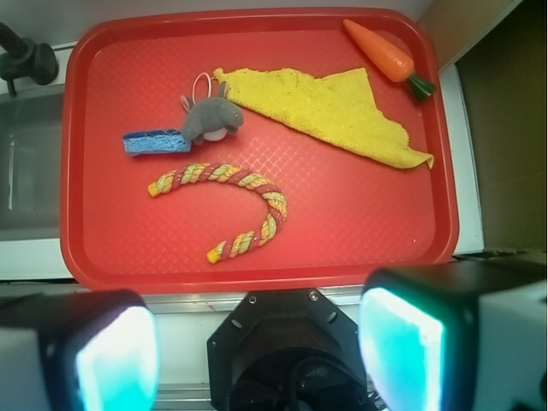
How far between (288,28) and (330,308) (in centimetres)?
30.1

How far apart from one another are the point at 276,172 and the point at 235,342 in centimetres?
16.5

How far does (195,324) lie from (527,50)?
1.339 ft

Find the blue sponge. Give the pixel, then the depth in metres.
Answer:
(156,142), 0.274 metres

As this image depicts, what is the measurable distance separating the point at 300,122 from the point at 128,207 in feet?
0.638

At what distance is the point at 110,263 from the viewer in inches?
11.01

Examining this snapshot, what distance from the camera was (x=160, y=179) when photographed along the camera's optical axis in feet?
0.920

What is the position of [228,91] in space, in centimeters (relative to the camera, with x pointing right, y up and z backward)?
(-3.4, 12.5, -29.5)

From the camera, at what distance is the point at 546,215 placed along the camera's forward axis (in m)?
0.227

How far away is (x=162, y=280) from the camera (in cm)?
27.1

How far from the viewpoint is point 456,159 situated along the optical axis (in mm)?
304

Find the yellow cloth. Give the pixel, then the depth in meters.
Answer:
(330,110), 0.286 meters

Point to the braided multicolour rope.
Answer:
(276, 204)

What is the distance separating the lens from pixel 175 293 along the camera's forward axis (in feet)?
0.878

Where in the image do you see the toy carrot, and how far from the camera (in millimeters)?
(385, 53), 290 millimeters

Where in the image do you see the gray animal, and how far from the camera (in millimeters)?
(211, 118), 254 millimeters

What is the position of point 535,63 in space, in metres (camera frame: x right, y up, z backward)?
(0.246, 0.130, -0.216)

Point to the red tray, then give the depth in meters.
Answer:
(95, 258), 0.281 meters

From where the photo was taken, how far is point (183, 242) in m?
0.280

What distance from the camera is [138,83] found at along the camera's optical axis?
304 millimetres
